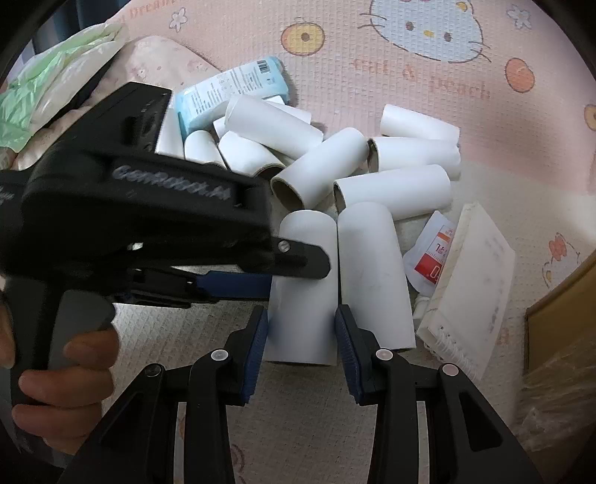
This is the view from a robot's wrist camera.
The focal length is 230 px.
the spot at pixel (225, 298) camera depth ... 12.6 cm
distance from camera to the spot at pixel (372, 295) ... 12.1 cm
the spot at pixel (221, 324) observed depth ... 16.1 cm
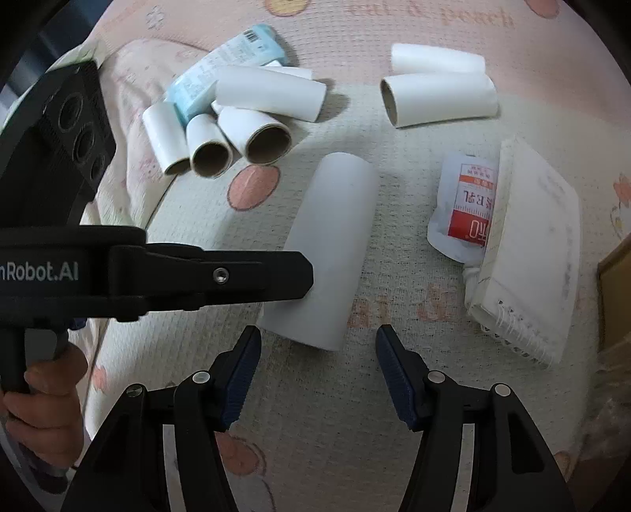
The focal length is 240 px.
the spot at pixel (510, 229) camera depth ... 9.9 cm
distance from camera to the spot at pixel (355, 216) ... 13.0 cm
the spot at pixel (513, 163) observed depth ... 10.8 cm
